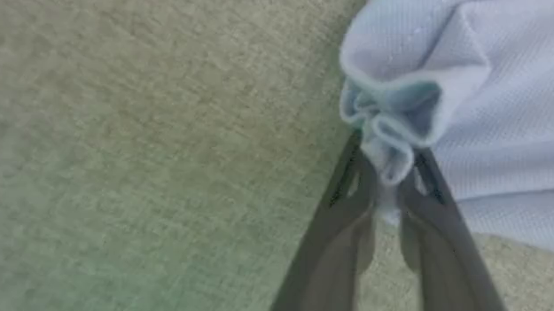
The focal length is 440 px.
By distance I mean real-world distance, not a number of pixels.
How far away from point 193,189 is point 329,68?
38mm

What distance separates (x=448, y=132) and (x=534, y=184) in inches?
1.00

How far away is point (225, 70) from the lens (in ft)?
0.29

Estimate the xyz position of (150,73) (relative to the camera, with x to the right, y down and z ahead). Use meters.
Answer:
(-0.024, -0.016, 0.089)

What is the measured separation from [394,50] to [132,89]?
0.05 meters

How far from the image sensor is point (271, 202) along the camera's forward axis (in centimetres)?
9.7

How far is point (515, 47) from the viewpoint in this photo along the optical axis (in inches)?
3.41

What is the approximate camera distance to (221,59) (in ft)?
0.29

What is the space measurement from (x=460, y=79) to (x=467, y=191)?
1.09 inches

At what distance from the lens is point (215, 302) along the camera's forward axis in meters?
0.10

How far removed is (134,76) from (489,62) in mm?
73

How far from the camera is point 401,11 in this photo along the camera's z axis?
0.281 ft

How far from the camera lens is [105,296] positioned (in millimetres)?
100

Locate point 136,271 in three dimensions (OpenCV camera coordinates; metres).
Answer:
(-0.028, 0.024, 0.099)

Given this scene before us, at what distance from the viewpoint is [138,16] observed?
86mm

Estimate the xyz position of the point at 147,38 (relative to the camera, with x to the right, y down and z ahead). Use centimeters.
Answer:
(-2.4, -2.3, 8.7)

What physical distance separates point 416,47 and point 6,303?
0.10m

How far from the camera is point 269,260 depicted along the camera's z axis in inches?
3.97
